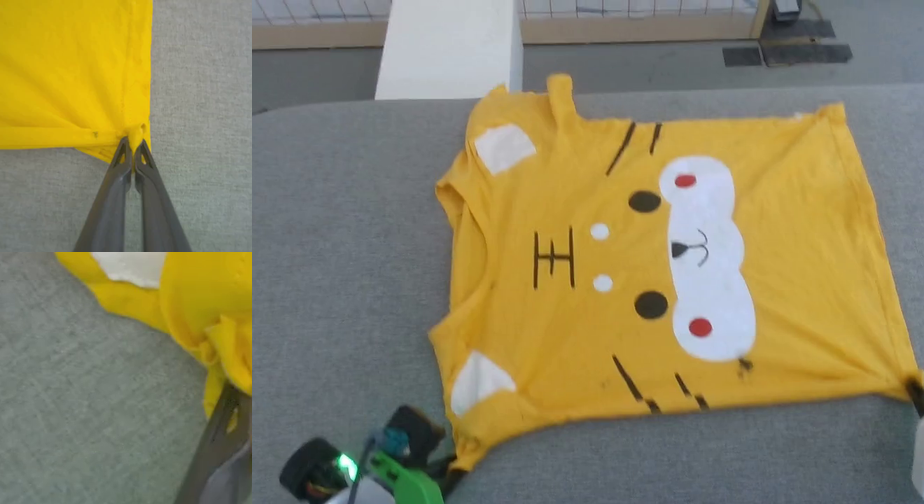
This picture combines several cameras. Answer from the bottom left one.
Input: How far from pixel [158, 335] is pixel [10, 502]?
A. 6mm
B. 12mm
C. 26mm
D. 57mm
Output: D.
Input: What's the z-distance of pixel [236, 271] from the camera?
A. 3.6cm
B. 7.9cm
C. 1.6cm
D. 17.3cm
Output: B.
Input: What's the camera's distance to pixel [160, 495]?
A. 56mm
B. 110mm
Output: B.
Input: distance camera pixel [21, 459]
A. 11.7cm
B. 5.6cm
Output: A.
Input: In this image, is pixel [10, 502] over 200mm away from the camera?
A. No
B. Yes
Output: A.
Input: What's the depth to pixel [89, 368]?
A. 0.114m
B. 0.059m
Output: A.
